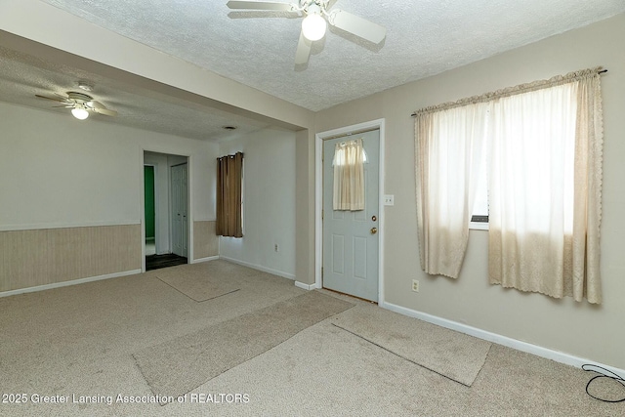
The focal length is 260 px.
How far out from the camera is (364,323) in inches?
105

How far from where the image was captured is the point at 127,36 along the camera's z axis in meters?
2.02

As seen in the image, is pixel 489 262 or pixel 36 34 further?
pixel 489 262

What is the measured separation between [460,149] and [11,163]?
214 inches

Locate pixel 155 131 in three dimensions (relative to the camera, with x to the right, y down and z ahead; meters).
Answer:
(-2.82, -1.39, 4.70)

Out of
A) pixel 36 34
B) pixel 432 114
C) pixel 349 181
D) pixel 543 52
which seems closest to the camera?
pixel 36 34

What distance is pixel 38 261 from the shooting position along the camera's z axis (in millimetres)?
3650

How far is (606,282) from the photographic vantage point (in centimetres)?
186

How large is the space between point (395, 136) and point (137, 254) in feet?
15.1

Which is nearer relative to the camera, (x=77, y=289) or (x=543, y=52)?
(x=543, y=52)

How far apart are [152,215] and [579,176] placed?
30.8 ft

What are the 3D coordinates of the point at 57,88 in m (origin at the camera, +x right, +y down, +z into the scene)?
(-2.88, -1.36, 2.95)

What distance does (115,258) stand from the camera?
4340 millimetres

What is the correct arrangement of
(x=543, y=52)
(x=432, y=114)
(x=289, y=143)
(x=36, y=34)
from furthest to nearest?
(x=289, y=143)
(x=432, y=114)
(x=543, y=52)
(x=36, y=34)

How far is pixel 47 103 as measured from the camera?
3377 millimetres

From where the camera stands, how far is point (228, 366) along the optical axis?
1.96 meters

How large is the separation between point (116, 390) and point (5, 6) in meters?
2.46

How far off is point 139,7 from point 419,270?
10.5 feet

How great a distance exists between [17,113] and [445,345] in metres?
5.76

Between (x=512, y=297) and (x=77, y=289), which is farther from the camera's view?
(x=77, y=289)

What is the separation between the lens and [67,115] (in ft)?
12.7

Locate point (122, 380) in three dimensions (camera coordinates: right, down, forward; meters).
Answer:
(-1.31, 1.19, 1.80)

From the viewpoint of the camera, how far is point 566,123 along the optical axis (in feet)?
6.36
